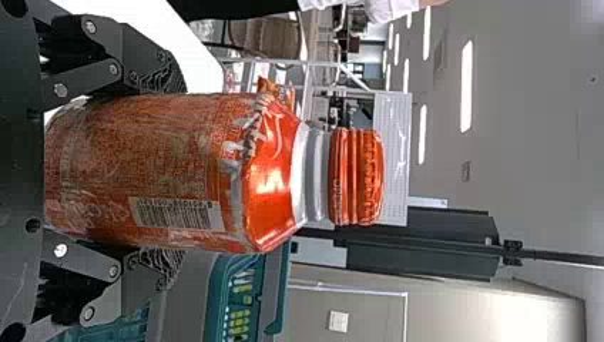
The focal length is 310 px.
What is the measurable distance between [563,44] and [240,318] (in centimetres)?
319.0

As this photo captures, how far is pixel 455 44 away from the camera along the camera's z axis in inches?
196.41

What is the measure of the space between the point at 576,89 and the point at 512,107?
0.834 m

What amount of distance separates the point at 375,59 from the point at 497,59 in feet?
18.808

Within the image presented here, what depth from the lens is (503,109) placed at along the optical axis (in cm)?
324.8

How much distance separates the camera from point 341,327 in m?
2.138

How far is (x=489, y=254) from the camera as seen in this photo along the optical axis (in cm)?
139.6

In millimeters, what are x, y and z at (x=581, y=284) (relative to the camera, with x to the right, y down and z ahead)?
(1840, 754, 2012)

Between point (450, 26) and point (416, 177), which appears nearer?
point (450, 26)

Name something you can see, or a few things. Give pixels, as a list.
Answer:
- orange-capped bottle (274, 178)

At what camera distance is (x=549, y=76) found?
2582 millimetres

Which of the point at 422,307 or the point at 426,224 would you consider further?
the point at 422,307

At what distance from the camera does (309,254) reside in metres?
2.251

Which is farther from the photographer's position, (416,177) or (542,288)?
(416,177)

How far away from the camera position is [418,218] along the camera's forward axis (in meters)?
1.552

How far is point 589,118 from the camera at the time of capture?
210.4cm

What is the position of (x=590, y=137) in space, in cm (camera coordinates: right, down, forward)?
(195.0, -21.8, 206.6)

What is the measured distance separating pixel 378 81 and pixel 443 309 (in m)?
7.641
